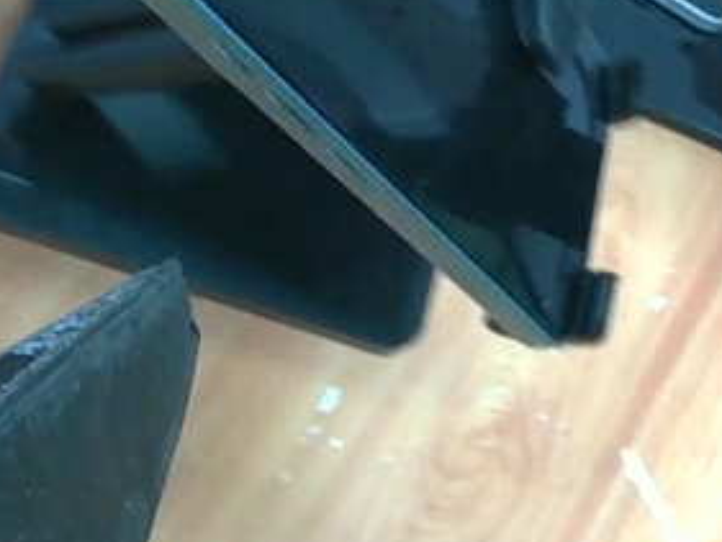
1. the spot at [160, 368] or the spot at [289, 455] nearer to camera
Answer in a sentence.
Between the spot at [160, 368] and the spot at [289, 455], the lens is nearest to the spot at [160, 368].
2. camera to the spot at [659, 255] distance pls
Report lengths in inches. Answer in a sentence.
As far as I can tell, the spot at [659, 255] is 16in from the camera.
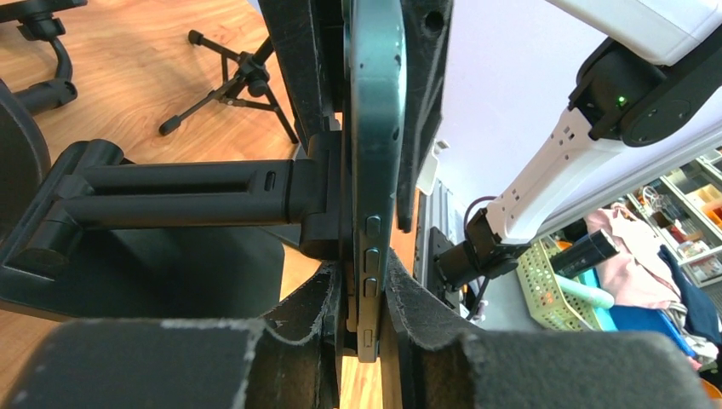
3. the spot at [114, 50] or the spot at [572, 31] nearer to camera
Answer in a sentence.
Between the spot at [114, 50] and the spot at [572, 31], the lens is nearest to the spot at [114, 50].
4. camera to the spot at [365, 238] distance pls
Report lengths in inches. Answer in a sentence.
As far as I can tell, the spot at [365, 238] is 4in from the camera.
